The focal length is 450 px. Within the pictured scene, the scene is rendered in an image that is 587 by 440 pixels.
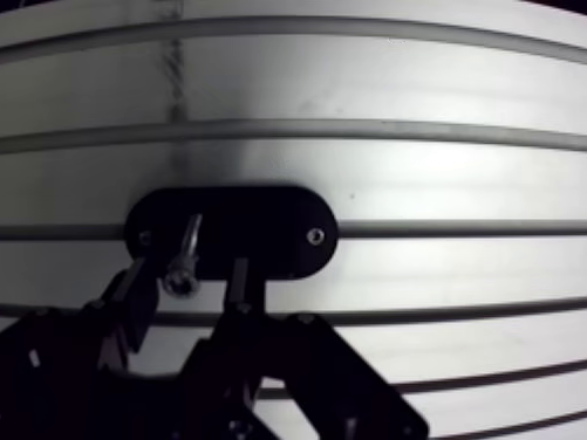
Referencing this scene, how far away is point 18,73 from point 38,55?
15mm

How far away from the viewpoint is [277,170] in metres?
0.21

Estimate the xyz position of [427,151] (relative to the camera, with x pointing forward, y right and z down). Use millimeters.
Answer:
(214, 66, -34)

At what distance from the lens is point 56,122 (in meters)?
0.20

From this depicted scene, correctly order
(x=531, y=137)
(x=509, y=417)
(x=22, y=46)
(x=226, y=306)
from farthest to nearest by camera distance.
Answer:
(x=509, y=417) → (x=531, y=137) → (x=22, y=46) → (x=226, y=306)

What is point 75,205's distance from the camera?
21.5 centimetres

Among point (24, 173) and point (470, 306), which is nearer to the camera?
point (24, 173)

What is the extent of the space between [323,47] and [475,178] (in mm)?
101

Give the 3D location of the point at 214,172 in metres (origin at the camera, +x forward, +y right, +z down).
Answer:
(0.214, -0.038, -0.023)

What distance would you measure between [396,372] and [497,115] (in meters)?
0.15

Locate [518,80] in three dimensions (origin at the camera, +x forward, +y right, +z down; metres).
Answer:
(0.205, 0.118, -0.073)

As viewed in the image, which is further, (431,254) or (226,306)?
(431,254)

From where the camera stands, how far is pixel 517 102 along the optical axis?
0.682ft

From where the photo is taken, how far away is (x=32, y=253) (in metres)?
0.22

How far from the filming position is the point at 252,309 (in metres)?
0.13

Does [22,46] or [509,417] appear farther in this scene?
[509,417]

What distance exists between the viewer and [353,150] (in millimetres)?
213

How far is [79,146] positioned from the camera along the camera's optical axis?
20.9cm

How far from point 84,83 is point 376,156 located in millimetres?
149

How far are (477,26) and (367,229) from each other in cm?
12.1

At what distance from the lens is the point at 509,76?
8.05 inches

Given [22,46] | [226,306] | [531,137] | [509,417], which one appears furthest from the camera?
[509,417]

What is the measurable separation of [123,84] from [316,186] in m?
0.11
